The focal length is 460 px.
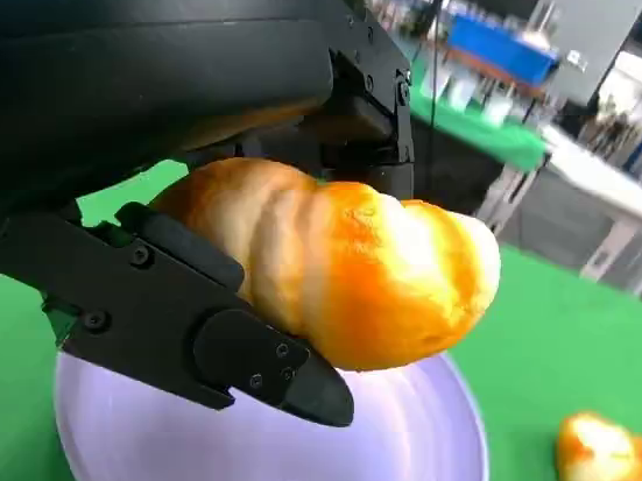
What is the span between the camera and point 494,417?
11.06 inches

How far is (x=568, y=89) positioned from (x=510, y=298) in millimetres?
1034

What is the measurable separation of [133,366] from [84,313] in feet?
0.042

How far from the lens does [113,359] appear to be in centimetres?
8.1

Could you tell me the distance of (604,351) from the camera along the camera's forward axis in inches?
16.39

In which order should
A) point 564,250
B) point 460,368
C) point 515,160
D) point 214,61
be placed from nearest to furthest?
point 214,61 → point 460,368 → point 515,160 → point 564,250

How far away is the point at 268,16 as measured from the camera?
0.074 meters

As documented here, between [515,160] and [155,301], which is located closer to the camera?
[155,301]

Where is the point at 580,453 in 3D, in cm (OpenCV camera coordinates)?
(13.9, 11.5, 24.0)

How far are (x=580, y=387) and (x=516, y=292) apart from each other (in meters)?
0.124

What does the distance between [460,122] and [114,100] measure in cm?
95.2

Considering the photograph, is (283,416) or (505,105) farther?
(505,105)

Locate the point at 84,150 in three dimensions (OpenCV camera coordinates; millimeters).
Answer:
(-30, -11, 59)

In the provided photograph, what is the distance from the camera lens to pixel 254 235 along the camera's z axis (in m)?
0.106

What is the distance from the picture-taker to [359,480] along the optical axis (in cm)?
20.6

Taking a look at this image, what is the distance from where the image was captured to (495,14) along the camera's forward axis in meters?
2.277

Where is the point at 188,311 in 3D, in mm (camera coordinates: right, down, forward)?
(-25, 13, 88)

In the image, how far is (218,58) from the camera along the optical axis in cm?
6.7

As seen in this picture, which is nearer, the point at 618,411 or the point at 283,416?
the point at 283,416

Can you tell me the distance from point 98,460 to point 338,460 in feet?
0.333

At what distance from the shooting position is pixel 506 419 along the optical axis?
28.2 centimetres

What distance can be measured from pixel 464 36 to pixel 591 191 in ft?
1.535

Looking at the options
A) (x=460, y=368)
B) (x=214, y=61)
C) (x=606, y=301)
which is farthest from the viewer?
(x=606, y=301)
